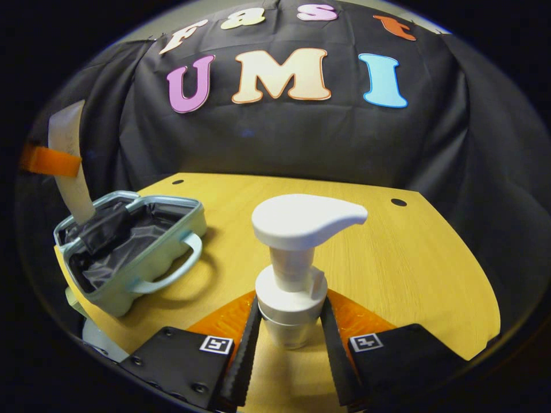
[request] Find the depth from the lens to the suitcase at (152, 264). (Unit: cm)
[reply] about 23.2 cm
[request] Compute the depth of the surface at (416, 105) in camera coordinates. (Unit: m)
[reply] about 0.437 m
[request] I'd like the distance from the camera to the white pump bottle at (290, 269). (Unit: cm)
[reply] about 8.4 cm
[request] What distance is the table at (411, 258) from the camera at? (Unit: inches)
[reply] about 11.3 in
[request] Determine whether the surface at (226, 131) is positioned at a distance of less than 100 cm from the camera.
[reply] yes
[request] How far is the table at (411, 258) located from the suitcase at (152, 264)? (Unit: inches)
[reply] about 18.9 in
